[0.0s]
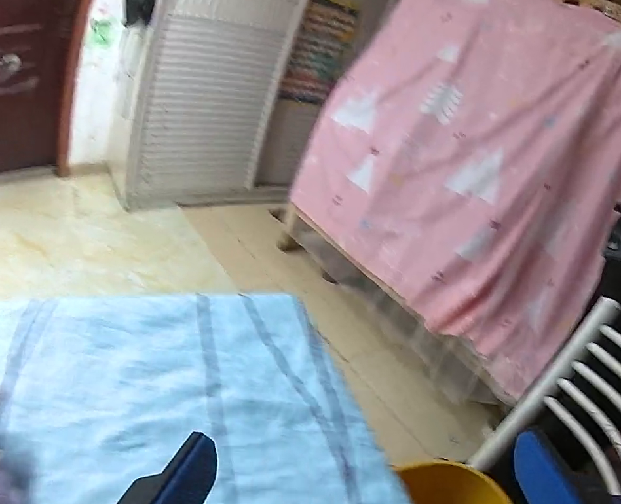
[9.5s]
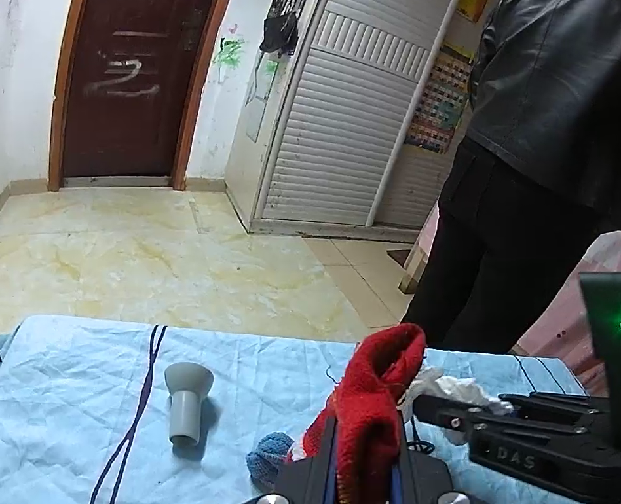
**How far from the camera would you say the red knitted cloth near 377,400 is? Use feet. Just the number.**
0.3

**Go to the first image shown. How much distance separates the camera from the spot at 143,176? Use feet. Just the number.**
6.7

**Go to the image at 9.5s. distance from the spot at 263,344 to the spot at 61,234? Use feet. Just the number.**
6.3

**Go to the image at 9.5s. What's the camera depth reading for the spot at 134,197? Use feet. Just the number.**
7.6

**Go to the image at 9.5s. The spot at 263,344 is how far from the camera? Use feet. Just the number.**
1.1

